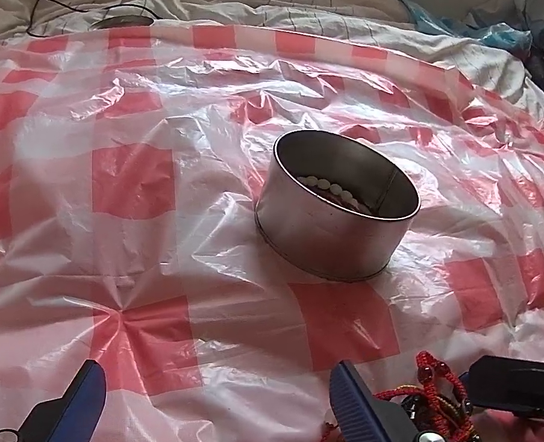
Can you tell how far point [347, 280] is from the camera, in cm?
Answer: 22.1 cm
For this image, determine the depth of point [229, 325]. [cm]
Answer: 18.2 cm
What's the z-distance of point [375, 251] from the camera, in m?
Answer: 0.213 m
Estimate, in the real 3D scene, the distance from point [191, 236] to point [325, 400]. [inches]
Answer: 4.6 in
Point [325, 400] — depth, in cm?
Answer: 16.6 cm
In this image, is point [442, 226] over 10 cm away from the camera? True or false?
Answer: true
